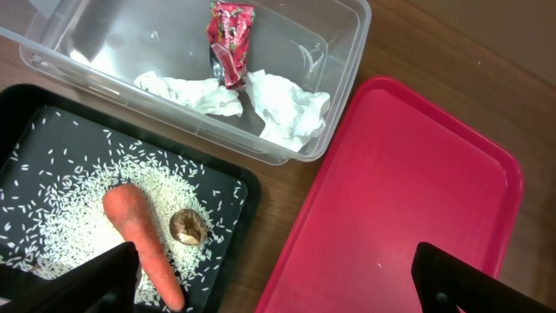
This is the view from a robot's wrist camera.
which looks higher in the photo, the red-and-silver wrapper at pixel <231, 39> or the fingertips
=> The red-and-silver wrapper at pixel <231, 39> is higher in the photo.
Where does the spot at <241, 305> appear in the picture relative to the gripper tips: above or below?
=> In the picture, the spot at <241, 305> is below the gripper tips.
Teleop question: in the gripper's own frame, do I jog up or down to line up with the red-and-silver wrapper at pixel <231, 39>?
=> You'd move up.
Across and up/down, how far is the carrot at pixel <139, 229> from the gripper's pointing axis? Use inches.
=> Move the gripper 5.5 inches left and 4.6 inches down.
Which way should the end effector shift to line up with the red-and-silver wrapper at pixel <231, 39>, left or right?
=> Left for the red-and-silver wrapper at pixel <231, 39>.
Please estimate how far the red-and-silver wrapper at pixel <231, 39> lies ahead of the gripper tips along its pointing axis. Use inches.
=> The red-and-silver wrapper at pixel <231, 39>: 11.8 inches.
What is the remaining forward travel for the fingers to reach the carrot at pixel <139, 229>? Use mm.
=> About 149 millimeters, forward only.
